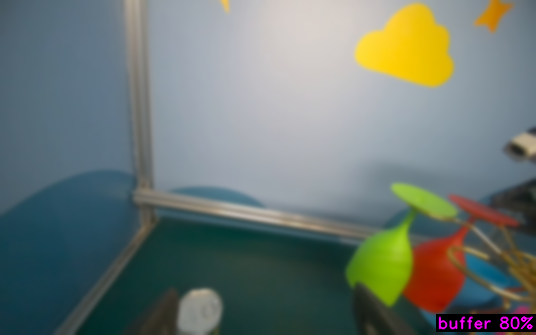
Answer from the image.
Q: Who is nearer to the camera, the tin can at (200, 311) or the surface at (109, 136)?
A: tin can at (200, 311)
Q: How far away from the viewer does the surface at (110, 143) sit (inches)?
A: 16.1
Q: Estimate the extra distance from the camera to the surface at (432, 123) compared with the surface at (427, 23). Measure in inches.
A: 3.6
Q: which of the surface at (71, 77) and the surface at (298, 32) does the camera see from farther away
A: surface at (298, 32)
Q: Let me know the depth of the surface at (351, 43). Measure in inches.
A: 16.7
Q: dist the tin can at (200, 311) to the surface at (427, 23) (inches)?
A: 27.9
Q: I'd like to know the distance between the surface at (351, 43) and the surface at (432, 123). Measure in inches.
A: 12.0
